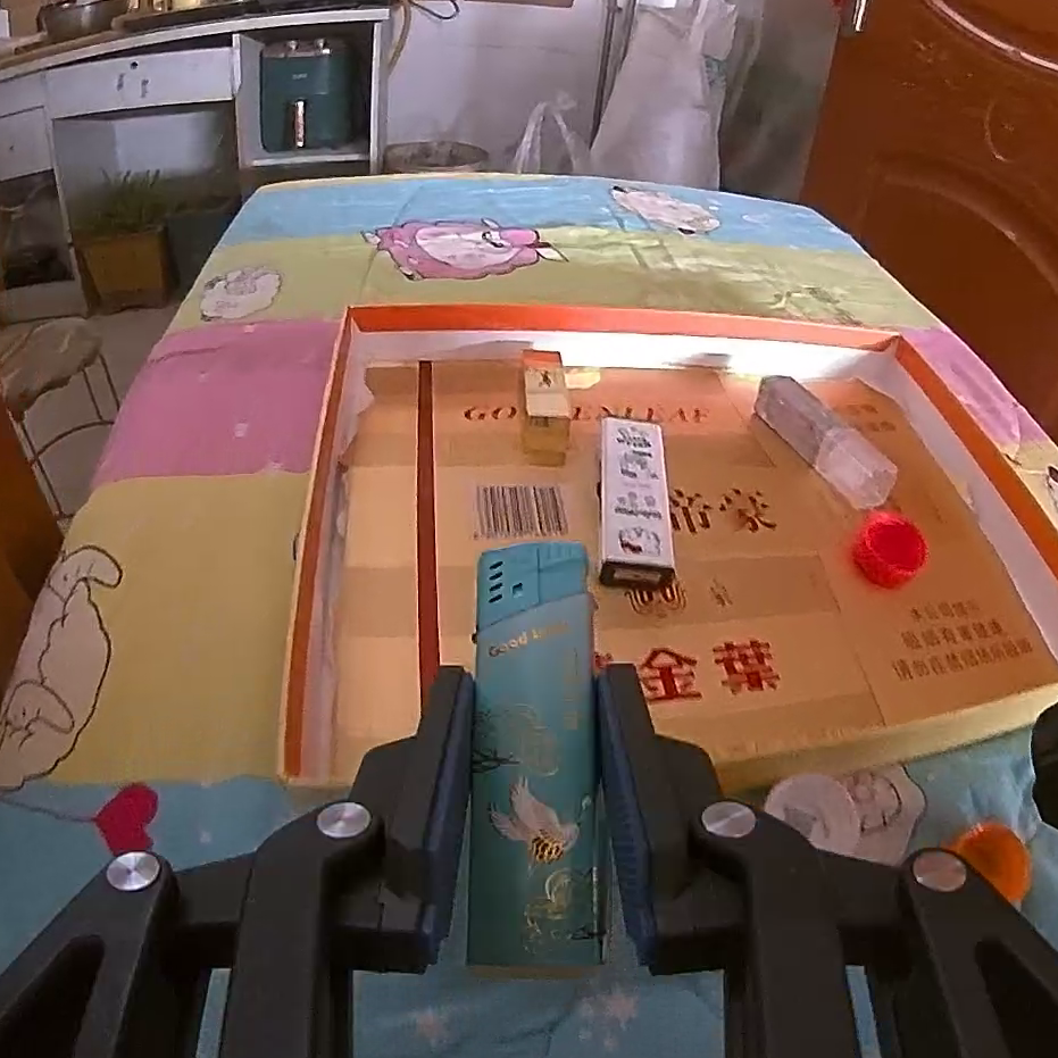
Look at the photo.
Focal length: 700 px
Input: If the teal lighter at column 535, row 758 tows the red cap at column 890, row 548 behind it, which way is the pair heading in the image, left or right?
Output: left
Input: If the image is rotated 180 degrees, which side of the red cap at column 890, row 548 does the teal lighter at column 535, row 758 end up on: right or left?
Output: right
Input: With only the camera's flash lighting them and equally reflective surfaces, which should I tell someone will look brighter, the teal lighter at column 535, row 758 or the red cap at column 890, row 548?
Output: the teal lighter
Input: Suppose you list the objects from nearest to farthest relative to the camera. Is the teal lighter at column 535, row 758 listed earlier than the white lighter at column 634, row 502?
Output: yes
